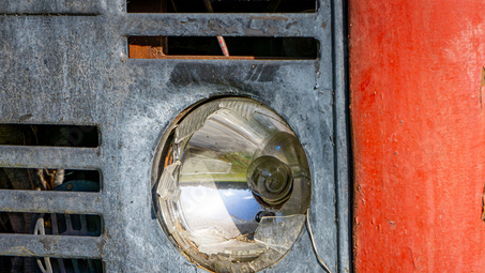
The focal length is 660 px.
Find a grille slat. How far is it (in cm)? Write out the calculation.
Position in the image: (221, 24)
Opposite edges: (120, 24), (328, 19)
Size in pixels = √((328 - 120)² + (24 - 19)²) = 208 px
Real size ≈ 20.0 cm
Distance = focal length × real size / size in pixels = 660 × 20.0 / 208 = 63.5 cm
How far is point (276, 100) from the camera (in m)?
0.637
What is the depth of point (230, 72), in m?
0.642
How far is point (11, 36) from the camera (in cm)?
65.7
